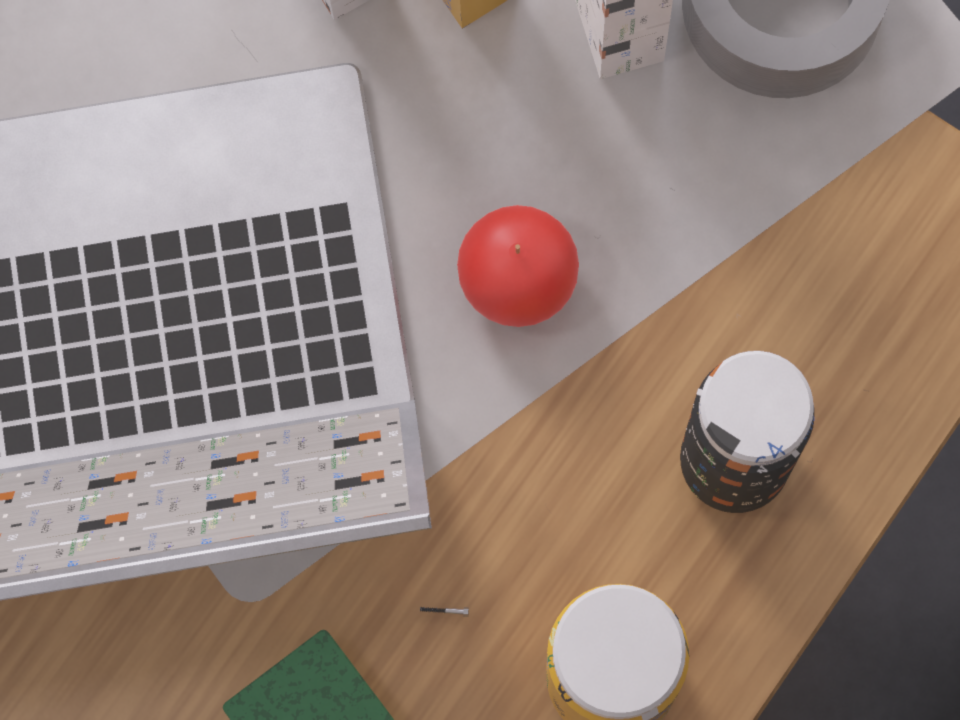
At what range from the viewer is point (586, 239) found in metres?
1.47

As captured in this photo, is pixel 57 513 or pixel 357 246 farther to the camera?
pixel 357 246

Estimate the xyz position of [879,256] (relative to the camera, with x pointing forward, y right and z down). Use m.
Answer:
(1.461, 0.223, -0.058)

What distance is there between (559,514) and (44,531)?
28.6 cm

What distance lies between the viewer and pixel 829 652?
7.195ft

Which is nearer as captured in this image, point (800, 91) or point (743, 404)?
point (743, 404)

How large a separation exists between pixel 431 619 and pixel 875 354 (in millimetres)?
285

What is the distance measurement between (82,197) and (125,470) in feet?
0.55

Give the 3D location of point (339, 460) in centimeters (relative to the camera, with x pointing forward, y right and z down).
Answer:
(135.5, -7.3, 5.2)

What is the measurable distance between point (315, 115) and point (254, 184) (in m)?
0.05

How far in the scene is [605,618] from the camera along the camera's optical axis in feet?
4.24

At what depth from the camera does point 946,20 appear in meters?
1.49

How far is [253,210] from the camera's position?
1461 mm

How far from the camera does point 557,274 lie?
1.41 metres

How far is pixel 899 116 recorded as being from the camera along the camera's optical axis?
147.8cm

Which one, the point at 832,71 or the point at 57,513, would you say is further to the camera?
the point at 832,71

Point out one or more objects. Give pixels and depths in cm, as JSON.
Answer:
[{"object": "laptop", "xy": [198, 334], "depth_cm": 144.6}, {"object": "jar", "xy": [746, 431], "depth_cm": 129.0}]

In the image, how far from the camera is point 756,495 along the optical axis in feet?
4.51
